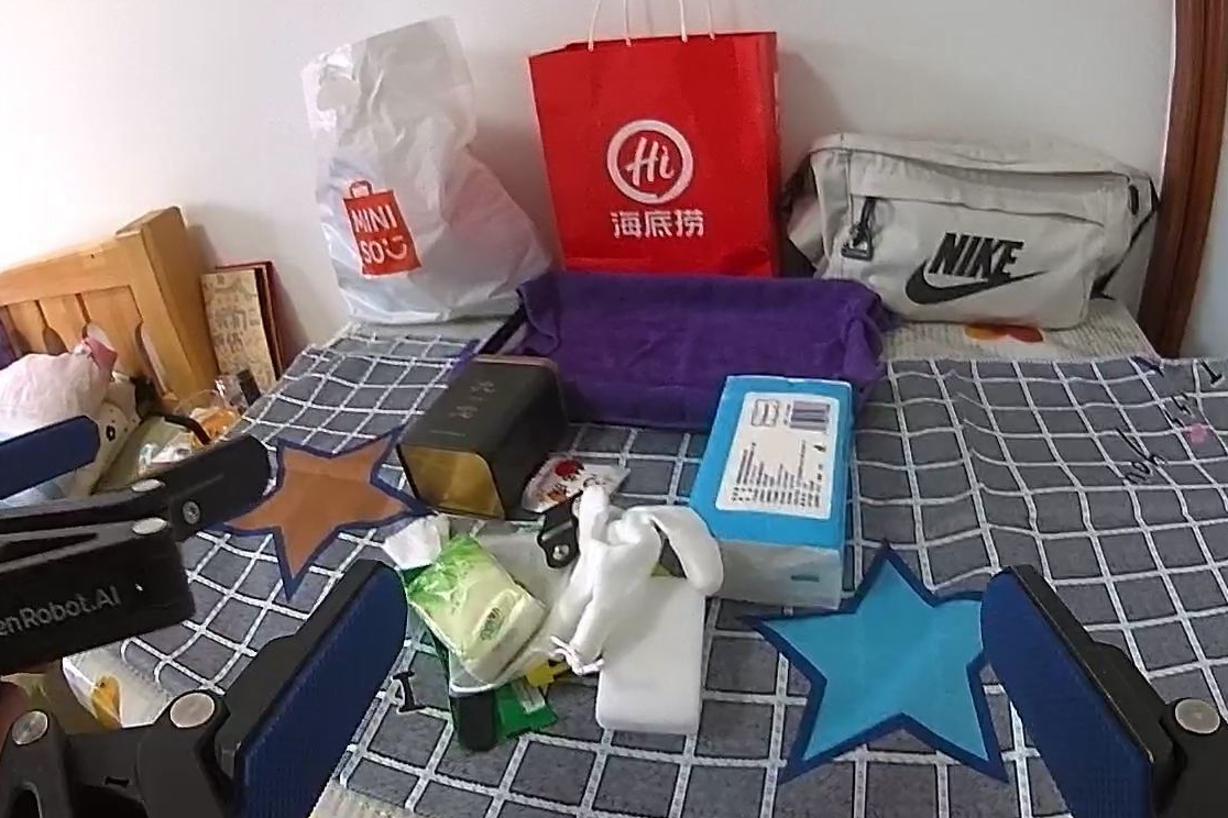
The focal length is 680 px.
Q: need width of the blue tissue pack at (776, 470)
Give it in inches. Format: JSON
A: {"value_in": 3.6}
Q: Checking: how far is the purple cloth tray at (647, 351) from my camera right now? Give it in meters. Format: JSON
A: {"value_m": 0.629}
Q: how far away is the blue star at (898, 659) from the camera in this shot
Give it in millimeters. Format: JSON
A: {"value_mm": 333}
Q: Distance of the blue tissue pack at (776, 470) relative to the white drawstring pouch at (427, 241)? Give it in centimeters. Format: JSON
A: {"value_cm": 43.6}
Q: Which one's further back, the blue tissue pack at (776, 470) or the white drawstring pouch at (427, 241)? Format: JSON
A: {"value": "white drawstring pouch"}
